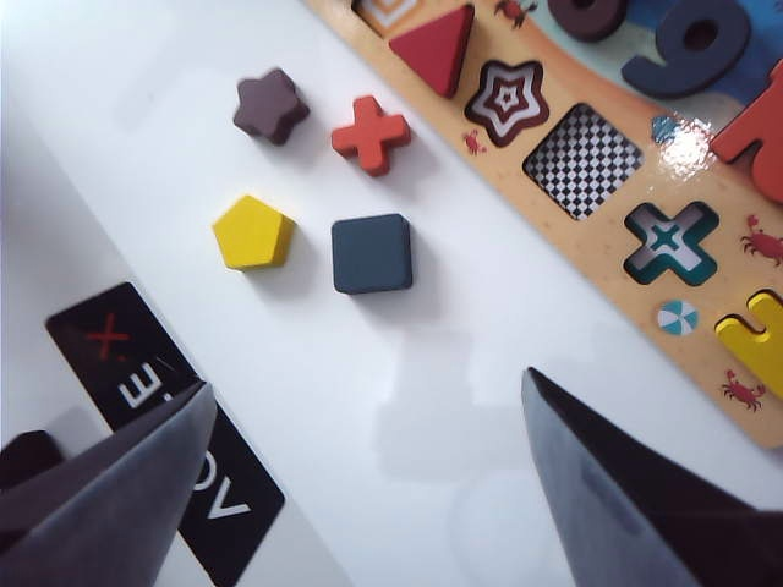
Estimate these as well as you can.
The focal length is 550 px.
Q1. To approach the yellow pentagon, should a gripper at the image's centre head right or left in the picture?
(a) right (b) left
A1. (b) left

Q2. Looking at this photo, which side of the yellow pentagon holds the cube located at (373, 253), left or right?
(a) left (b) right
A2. (b) right

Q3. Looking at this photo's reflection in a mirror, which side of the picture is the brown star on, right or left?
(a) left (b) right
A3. (b) right

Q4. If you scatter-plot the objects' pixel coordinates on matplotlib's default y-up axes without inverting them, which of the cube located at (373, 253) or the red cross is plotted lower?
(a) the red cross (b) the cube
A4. (a) the red cross

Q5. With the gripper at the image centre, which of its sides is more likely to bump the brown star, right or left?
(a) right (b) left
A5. (b) left

